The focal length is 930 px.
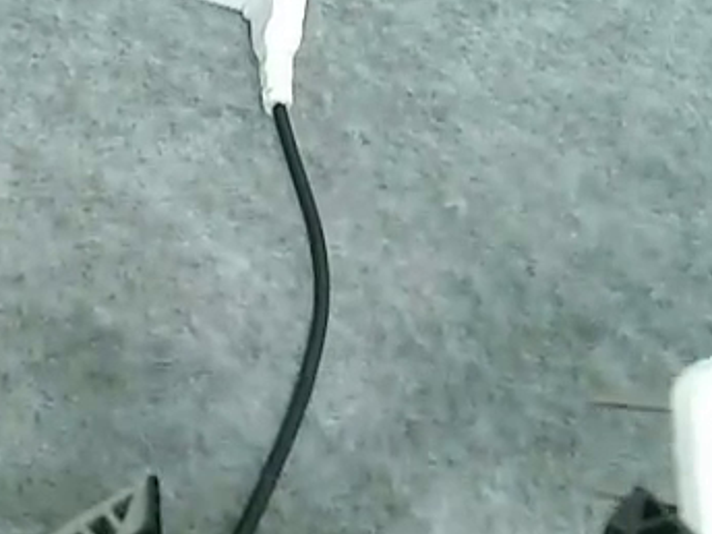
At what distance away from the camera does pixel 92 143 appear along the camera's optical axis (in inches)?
8.97

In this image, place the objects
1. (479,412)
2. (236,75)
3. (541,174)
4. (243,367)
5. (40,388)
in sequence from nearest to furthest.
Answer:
(40,388) → (243,367) → (479,412) → (236,75) → (541,174)

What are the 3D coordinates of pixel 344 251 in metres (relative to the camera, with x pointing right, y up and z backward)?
(-0.003, 0.004, -0.248)

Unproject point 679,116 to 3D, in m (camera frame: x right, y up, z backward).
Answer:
(0.115, 0.053, -0.356)

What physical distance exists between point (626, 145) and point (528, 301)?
89 millimetres

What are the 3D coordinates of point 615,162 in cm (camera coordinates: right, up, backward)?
(8.5, 3.4, -32.4)

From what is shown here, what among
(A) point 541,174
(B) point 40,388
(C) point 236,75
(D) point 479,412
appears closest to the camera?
(B) point 40,388

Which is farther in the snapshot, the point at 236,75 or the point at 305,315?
the point at 236,75

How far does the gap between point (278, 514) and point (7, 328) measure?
0.071 metres

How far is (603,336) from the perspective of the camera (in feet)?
0.911

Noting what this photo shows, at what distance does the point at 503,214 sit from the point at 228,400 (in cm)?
11.5

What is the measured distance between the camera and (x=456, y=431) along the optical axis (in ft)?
0.772

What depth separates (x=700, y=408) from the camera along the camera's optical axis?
12.4 cm

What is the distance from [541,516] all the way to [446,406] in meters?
0.036

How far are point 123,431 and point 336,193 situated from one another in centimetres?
9.6

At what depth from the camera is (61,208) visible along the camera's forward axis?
0.701 ft

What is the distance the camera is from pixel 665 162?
337 millimetres

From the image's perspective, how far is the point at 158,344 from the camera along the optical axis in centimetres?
20.7

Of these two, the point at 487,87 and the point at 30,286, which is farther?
the point at 487,87

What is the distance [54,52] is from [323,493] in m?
0.131

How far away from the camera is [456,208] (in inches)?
10.92

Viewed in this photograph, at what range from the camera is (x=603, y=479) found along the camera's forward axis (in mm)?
250

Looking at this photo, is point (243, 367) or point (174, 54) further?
point (174, 54)
